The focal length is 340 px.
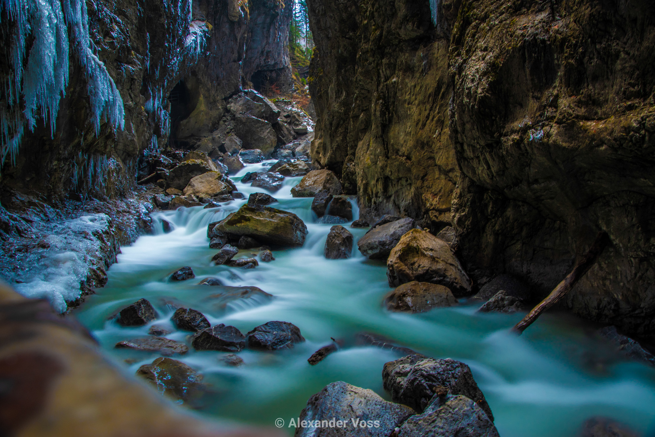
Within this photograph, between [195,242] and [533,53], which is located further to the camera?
[195,242]

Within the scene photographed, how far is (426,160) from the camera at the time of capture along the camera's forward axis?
6.56m

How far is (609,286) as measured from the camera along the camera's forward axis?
11.3 ft

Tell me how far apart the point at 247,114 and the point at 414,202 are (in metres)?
17.9

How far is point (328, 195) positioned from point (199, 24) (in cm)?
1376

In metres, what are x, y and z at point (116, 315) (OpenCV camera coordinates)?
(-2.62, 1.20, 4.28)

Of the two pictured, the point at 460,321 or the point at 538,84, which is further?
the point at 460,321

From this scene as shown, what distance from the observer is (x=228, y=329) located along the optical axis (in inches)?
148

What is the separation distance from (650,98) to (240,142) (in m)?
21.4

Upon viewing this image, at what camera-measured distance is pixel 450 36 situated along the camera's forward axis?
5.70 metres

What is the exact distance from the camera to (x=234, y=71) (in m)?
22.7

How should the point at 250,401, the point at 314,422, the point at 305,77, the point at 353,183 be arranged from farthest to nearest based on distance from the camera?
the point at 305,77, the point at 353,183, the point at 250,401, the point at 314,422

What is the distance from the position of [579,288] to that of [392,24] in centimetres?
600

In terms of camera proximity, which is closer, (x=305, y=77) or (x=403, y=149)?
(x=403, y=149)

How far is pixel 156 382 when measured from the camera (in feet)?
8.98

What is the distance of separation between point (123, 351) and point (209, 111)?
20.2m

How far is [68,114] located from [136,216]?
3.54 metres

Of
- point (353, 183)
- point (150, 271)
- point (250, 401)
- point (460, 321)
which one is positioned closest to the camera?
point (250, 401)

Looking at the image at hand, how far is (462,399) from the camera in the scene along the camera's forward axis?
207cm

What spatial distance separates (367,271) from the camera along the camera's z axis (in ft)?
20.8

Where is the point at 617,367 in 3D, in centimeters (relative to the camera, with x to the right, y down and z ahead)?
(259, 133, 308)

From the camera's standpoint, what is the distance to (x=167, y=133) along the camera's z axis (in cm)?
1509

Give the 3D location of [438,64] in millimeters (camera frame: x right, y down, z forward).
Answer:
(1992, -2751, 6168)
